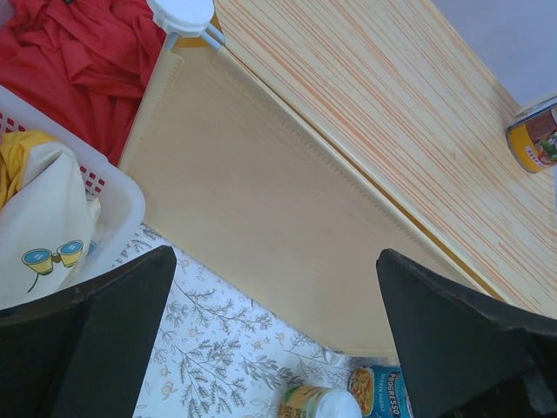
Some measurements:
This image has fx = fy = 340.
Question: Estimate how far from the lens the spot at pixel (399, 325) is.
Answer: The depth is 0.121 m.

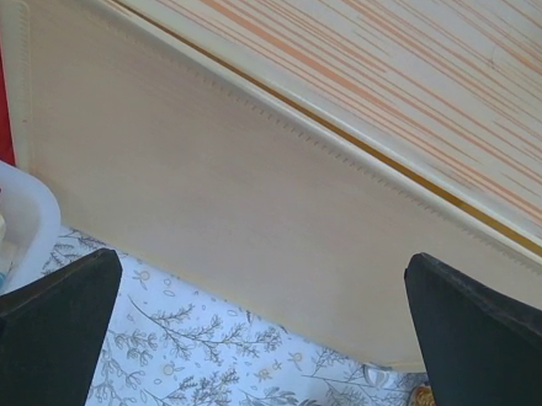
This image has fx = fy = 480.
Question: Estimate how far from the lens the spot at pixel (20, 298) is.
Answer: The depth is 0.104 m.

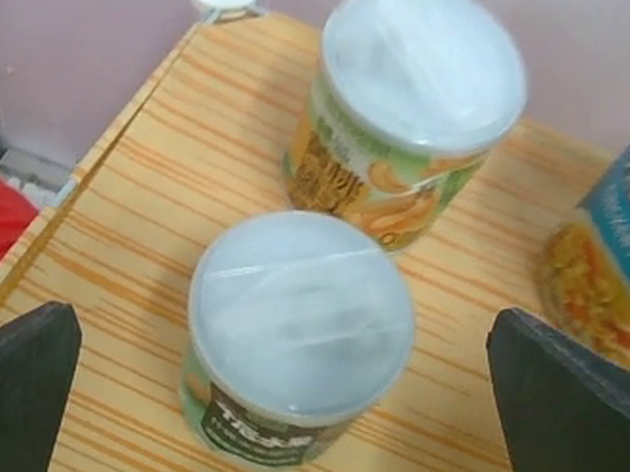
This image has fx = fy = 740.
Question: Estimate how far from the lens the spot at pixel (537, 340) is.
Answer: The depth is 0.123 m.

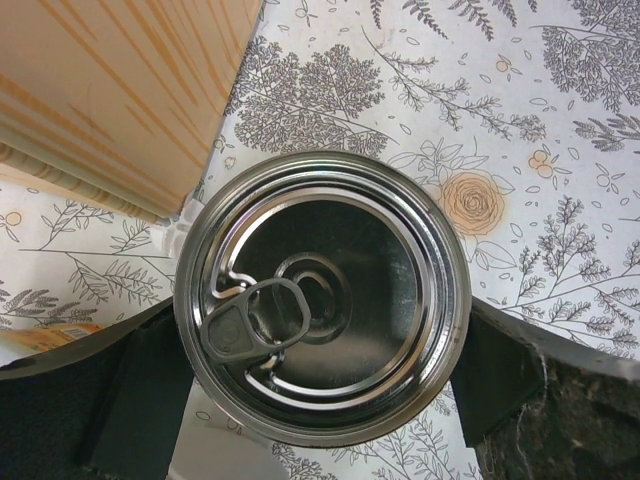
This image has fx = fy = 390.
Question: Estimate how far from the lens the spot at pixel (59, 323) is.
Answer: The depth is 0.215 m.

